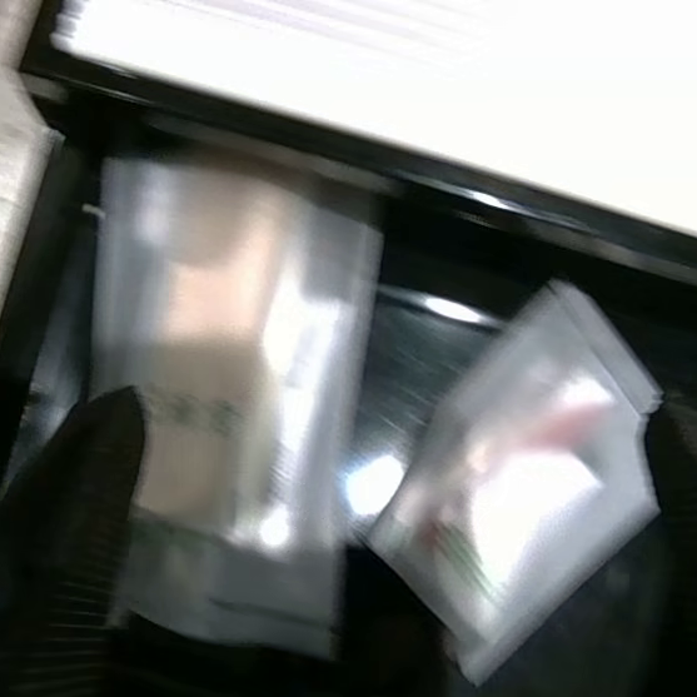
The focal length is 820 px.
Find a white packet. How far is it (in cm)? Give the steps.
Pixel: (521, 504)
Endpoints: (409, 585), (639, 362)
Span in pixels = √((639 - 409)² + (585 - 362)²) = 320 px
Physical span ≈ 9.0 cm
Depth = focal length × physical span / span in pixels = 820 × 9.0 / 320 = 23.1 cm
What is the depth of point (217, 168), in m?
0.20
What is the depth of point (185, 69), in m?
0.18
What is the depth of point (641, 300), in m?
0.22
